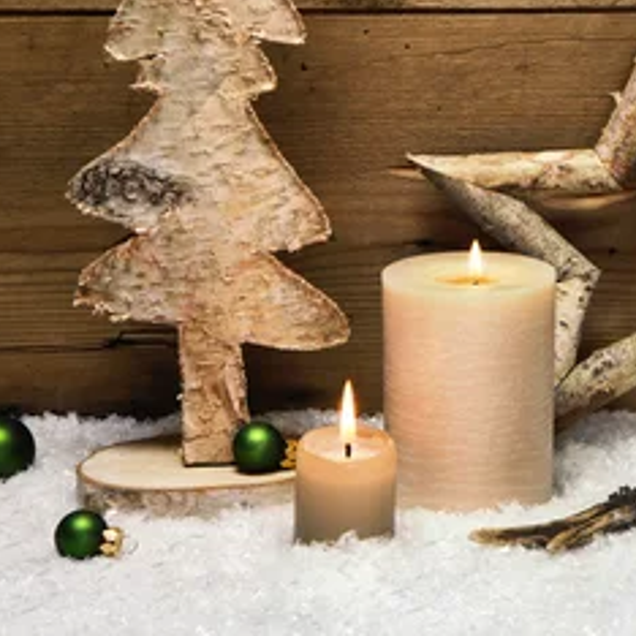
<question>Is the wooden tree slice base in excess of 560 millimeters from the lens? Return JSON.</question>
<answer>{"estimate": true}</answer>
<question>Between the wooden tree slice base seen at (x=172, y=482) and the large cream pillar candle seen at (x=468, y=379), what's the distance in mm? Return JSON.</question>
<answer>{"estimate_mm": 129}</answer>
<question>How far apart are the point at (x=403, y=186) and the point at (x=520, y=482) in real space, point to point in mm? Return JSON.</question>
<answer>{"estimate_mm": 168}</answer>
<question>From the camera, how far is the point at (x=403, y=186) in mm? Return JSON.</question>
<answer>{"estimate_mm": 1214}</answer>
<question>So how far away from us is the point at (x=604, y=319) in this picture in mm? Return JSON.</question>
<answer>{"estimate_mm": 1229}</answer>
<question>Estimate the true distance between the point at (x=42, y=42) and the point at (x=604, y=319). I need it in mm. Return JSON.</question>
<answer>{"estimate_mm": 278}</answer>
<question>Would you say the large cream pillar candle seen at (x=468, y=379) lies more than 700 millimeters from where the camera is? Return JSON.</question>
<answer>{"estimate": true}</answer>
